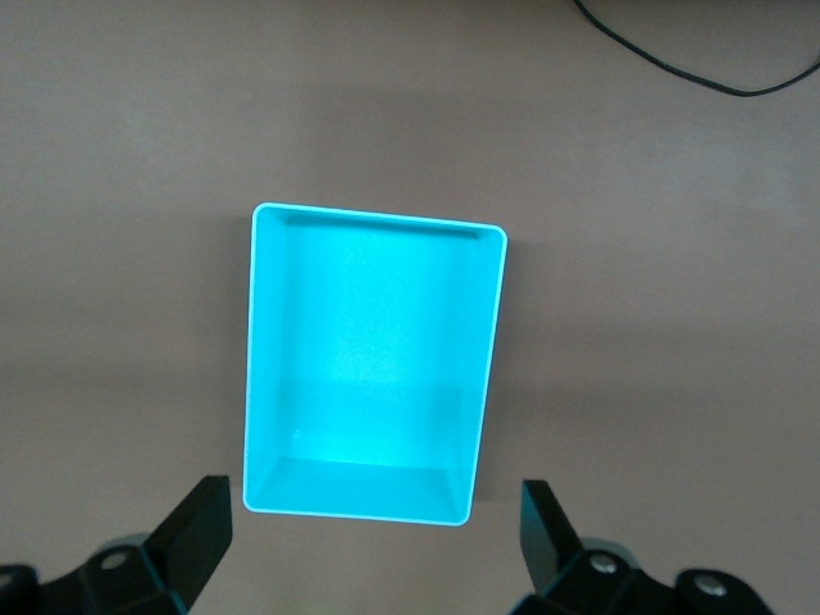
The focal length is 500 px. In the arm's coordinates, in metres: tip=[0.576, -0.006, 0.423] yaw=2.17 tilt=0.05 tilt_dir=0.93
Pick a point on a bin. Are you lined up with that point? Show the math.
Bin: at (263, 336)
Where the gripper would land: (393, 301)
Error right in the picture ≈ -0.133 m
Error up in the picture ≈ -0.022 m
Picture right, in the arm's axes = (cos(yaw), sin(yaw)) = (cos(2.17), sin(2.17)) = (-0.564, 0.826)
Picture up, in the arm's axes = (-sin(yaw), cos(yaw)) = (-0.826, -0.564)
Move = error right × picture right + error up × picture up = -0.133 × (-0.564, 0.826) + (-0.022) × (-0.826, -0.564) = (0.093, -0.097) m
New position = tip + move = (0.576, -0.006) + (0.093, -0.097) = (0.669, -0.103) m
Distance to move = √(0.093² + (-0.097)²) = 0.134 m
Lined up (within 0.02 m)? 0.134 ≥ 0.02, so no
